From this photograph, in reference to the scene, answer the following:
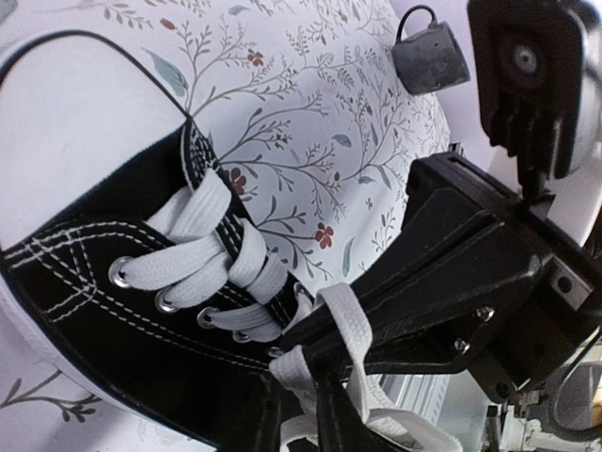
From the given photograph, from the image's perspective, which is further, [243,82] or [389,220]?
[389,220]

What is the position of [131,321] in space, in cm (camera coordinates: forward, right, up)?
(8.1, -4.8, -2.9)

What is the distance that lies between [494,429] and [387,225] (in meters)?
0.707

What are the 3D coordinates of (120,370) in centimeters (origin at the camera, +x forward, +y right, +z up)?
(7.8, -5.3, -4.4)

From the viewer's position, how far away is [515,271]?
0.260ft

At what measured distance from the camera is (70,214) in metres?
0.067

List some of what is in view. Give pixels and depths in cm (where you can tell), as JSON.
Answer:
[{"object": "white lace", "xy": [353, 324]}, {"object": "dark grey mug", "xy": [431, 58], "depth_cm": 34.8}]

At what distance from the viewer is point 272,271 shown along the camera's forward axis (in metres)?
0.099

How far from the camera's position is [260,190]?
0.559ft

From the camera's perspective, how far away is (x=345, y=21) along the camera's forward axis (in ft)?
0.982

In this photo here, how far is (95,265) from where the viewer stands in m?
0.072

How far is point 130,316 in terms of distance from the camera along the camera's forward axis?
81 millimetres

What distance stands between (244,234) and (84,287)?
0.160 feet

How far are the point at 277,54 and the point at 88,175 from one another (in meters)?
0.173

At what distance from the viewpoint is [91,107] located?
0.230ft

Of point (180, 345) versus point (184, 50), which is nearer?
point (180, 345)

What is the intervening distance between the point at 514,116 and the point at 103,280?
0.393 feet

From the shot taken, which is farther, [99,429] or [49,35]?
[99,429]
